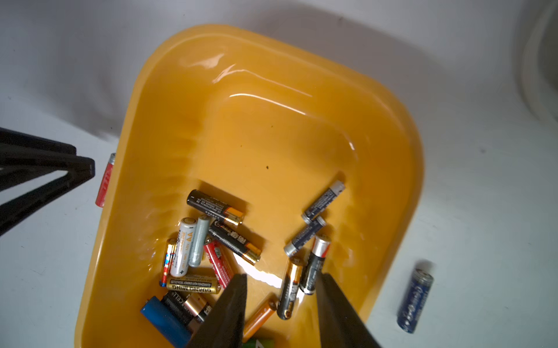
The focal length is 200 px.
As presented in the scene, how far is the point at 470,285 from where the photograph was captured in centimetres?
16.4

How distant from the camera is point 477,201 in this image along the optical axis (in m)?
0.158

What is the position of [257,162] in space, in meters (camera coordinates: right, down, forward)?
(-0.018, -0.009, 0.171)

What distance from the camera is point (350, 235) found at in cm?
15.7

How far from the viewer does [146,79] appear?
0.109m

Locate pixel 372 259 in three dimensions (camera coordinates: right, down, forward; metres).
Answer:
(0.057, 0.049, 0.119)

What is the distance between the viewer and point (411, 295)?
0.161 meters

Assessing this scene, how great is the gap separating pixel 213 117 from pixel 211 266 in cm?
13.0

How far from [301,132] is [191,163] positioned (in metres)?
0.099

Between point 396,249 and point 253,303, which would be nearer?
point 396,249

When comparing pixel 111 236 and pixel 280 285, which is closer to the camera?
pixel 111 236

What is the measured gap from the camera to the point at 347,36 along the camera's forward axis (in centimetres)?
15.6

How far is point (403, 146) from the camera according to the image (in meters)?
0.101

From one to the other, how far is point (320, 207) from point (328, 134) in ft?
0.186

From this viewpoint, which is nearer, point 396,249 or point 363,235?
point 396,249

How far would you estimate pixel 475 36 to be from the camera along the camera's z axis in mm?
148

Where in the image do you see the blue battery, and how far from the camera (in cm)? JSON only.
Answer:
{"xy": [414, 299], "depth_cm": 16.0}

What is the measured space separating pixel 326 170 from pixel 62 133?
252 mm
